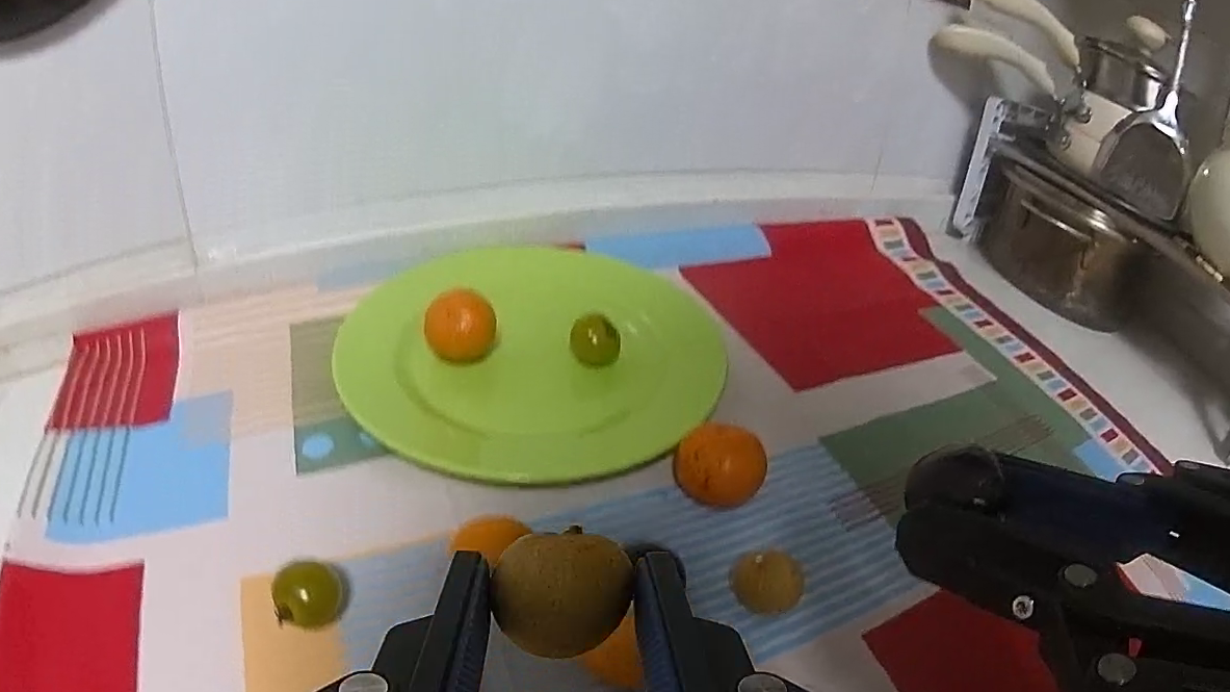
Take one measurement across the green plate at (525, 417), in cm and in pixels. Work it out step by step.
Physical size ≈ 21.5 cm
Edges: (333, 365), (726, 365)
Size in pixels = 726 - 333 = 393 px
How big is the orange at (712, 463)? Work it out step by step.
Physical size ≈ 4.2 cm
Edges: (674, 458), (765, 471)
Size in pixels = √((765 - 674)² + (471 - 458)²) = 92 px
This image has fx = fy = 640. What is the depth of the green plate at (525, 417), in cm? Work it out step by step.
Depth = focal length × physical size / size in pixels = 640 × 21.5 / 393 = 35.0 cm
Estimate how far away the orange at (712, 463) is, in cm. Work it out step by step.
Depth = focal length × physical size / size in pixels = 640 × 4.2 / 92 = 29.2 cm
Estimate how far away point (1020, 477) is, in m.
0.132
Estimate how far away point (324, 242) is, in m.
0.400
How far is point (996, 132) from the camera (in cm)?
49.6
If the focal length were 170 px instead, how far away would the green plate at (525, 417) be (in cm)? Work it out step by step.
Depth = focal length × physical size / size in pixels = 170 × 21.5 / 393 = 9.3 cm
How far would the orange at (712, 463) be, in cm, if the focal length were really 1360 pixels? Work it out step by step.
Depth = focal length × physical size / size in pixels = 1360 × 4.2 / 92 = 62.1 cm
